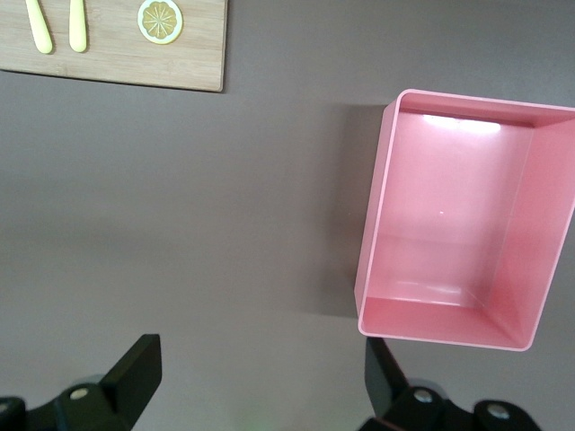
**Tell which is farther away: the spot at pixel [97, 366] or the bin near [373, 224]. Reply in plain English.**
Checking the spot at pixel [97, 366] against the bin near [373, 224], the farther from the camera turns out to be the spot at pixel [97, 366].

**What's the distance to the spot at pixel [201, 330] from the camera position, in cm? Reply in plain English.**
The spot at pixel [201, 330] has a depth from the camera of 58.8 centimeters.

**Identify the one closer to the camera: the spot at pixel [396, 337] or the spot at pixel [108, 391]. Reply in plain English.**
For the spot at pixel [396, 337] versus the spot at pixel [108, 391], closer to the camera is the spot at pixel [108, 391].

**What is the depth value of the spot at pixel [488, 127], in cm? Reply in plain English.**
The z-distance from the camera to the spot at pixel [488, 127] is 49.8 centimeters.

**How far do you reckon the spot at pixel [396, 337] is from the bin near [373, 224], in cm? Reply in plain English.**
Measured point to point, the spot at pixel [396, 337] and the bin near [373, 224] are 15.6 centimeters apart.

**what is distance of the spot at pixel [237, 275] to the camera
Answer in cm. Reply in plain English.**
Seen from the camera, the spot at pixel [237, 275] lies at a depth of 56.2 centimeters.

